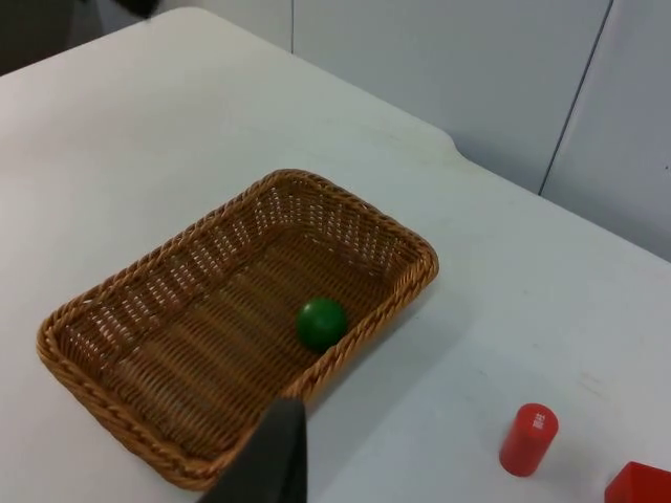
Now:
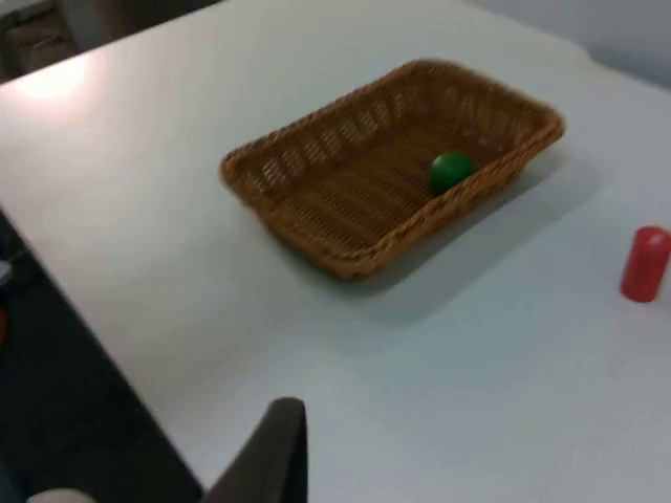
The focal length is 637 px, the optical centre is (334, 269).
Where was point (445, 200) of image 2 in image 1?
[317, 373]
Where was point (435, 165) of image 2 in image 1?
[304, 313]
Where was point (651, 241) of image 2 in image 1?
[535, 423]
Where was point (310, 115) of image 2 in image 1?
[157, 251]
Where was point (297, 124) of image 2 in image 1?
[139, 265]
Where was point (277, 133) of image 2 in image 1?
[115, 280]
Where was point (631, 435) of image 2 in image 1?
out of view
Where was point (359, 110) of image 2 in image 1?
[214, 236]
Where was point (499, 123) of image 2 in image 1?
[370, 248]
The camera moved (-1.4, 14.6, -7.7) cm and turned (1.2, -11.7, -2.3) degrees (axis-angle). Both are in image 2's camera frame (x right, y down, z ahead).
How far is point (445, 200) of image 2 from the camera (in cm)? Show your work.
Match in image 1: (317, 373)
Lens distortion: small
With the camera's turn undone = (317, 373) rotated by (-1.2, 11.7, 2.3) degrees = (444, 390)
Shift in y = 390 - 200 = 190 px
Pixels from centre = 390 - 269 = 121 px
Depth = (focal length * move down - pixels from centre * move ahead) / shift = (637 * 14.6 - 121 * (-7.7)) / 190 = (9300.2 - (-931.7)) / 190 = 10231.9 / 190 = 53.9 cm
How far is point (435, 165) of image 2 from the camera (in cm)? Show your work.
Match in image 1: (304, 313)
Lens distortion: small
With the camera's turn undone = (304, 313) rotated by (-1.2, 11.7, 2.3) degrees = (433, 328)
Shift in y = 328 - 165 = 163 px
Pixels from centre = 328 - 269 = 59 px
Depth = (focal length * move down - pixels from centre * move ahead) / shift = (637 * 14.6 - 59 * (-7.7)) / 163 = (9300.2 - (-454.3)) / 163 = 9754.5 / 163 = 59.8 cm
